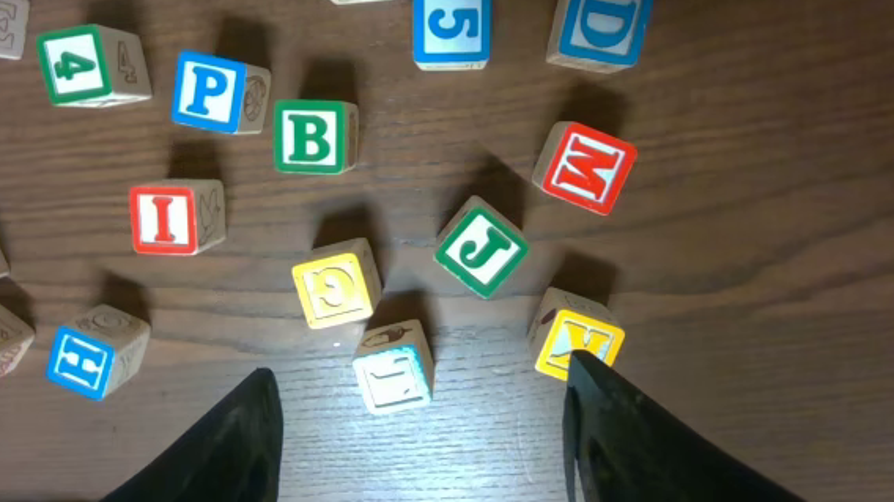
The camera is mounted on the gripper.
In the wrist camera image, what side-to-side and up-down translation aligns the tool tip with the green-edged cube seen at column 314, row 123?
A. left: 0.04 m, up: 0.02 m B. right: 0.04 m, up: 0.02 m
A
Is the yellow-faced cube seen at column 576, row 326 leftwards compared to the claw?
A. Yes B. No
B
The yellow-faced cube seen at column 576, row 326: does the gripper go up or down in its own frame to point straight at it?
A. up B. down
B
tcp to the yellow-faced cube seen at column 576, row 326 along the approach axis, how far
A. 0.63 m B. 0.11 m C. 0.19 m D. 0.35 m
B
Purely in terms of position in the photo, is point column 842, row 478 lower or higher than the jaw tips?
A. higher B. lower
B
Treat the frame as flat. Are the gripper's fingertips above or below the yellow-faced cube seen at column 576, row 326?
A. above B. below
B
